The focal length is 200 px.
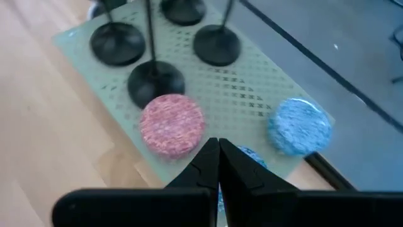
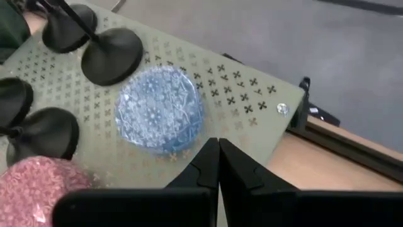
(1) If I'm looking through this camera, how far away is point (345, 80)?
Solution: About 113.1 cm.
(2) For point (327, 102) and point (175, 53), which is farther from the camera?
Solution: Point (327, 102).
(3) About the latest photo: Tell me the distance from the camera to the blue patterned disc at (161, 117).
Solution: About 14.5 cm.
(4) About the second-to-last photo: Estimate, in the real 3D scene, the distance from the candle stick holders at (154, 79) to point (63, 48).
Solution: About 13.0 cm.
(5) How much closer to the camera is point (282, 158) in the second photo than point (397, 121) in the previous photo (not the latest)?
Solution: 120.0 cm.
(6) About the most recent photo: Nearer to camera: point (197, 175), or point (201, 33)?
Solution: Point (197, 175).
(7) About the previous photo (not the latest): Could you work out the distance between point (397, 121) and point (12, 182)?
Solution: About 206.6 cm.
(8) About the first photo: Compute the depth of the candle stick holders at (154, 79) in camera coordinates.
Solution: About 23.0 cm.
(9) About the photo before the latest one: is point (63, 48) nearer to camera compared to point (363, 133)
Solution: Yes.
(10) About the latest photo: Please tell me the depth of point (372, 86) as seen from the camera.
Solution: About 108.6 cm.
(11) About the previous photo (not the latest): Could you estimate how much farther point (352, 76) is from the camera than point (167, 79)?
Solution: About 135.4 cm.
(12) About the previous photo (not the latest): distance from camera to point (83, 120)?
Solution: About 35.4 cm.
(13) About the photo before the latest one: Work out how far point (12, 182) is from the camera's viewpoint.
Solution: About 30.3 cm.
